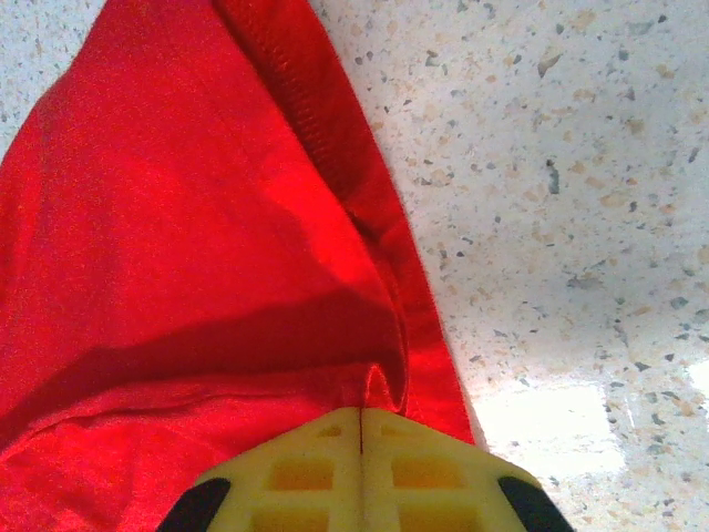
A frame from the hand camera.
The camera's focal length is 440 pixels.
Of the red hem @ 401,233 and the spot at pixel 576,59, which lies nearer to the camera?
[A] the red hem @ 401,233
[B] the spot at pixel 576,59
[B] the spot at pixel 576,59
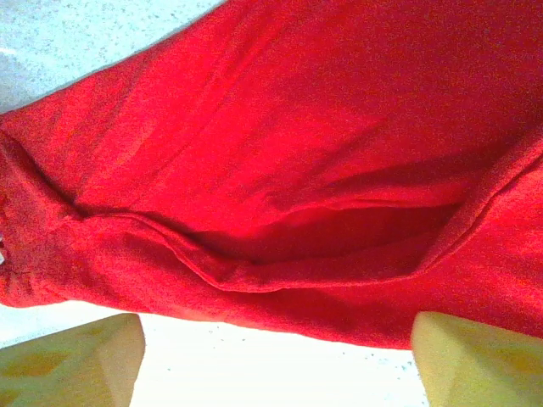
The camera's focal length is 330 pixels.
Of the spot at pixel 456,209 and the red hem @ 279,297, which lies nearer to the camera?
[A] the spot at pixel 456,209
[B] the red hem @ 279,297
[A] the spot at pixel 456,209
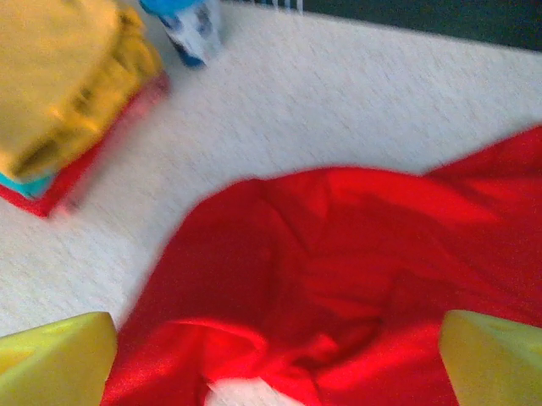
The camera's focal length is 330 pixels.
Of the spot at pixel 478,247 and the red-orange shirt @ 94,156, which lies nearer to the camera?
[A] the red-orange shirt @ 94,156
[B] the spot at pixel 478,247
[B] the spot at pixel 478,247
